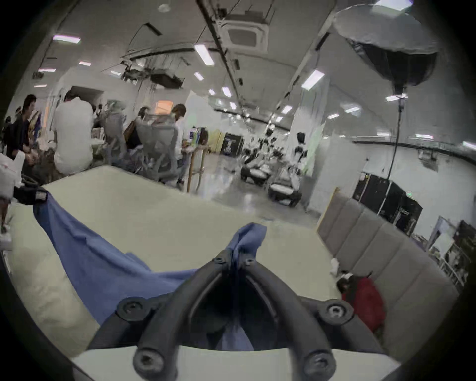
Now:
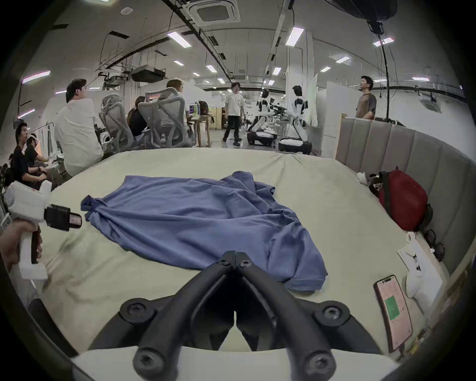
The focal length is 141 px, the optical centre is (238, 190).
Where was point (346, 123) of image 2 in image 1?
[338, 198]
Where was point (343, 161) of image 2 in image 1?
[323, 237]
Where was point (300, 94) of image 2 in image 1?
[302, 141]
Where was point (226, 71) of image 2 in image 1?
[239, 97]
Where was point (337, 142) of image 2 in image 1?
[323, 214]
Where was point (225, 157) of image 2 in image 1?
[201, 217]
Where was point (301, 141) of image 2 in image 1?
[292, 190]
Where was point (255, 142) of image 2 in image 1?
[247, 179]
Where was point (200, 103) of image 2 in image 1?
[201, 130]
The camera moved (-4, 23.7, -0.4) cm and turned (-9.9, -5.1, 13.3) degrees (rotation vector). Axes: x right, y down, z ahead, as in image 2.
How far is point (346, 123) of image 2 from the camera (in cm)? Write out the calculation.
Match in image 1: (338, 198)
Lens distortion: too large to triangulate
Depth by eye ≈ 72.6 cm
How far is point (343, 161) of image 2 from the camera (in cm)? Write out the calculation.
Match in image 1: (323, 237)
Lens distortion: too large to triangulate
Depth by eye ≈ 81.4 cm
